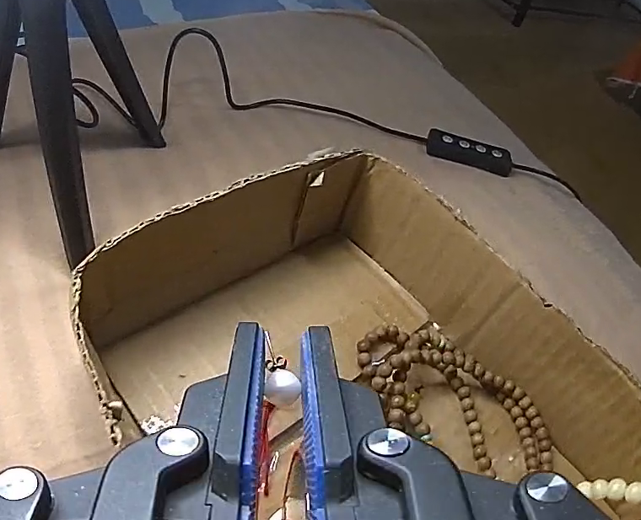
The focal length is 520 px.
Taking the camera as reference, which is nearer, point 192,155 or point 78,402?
point 78,402

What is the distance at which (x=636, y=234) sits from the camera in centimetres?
97.0

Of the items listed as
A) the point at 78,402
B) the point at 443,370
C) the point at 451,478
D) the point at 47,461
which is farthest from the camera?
the point at 443,370

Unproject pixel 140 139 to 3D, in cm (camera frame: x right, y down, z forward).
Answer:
(-11.9, -7.9, 32.3)

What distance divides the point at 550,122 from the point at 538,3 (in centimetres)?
92.3

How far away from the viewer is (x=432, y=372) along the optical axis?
254 mm

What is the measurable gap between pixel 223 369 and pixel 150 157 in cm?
15.7

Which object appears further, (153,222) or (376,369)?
(376,369)

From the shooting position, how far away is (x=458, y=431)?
0.237 metres

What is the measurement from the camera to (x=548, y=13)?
69.05 inches

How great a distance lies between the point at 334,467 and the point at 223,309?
178 mm

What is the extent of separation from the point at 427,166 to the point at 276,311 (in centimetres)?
17.7

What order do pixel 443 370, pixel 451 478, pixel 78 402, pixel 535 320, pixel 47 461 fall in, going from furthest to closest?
1. pixel 443 370
2. pixel 535 320
3. pixel 78 402
4. pixel 47 461
5. pixel 451 478

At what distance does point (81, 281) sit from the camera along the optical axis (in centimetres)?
17.8

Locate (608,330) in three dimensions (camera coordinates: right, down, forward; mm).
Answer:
(193, 51, 308)

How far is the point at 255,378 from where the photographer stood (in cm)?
10.2

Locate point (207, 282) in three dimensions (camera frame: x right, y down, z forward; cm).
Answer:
(-5.4, 1.1, 24.5)

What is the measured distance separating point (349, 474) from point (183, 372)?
160 millimetres

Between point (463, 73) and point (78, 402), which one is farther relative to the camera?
point (463, 73)

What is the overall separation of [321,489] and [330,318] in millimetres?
183

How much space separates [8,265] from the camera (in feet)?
0.784

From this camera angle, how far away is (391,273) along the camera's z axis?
283 mm

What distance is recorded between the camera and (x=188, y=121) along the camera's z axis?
1.131 ft
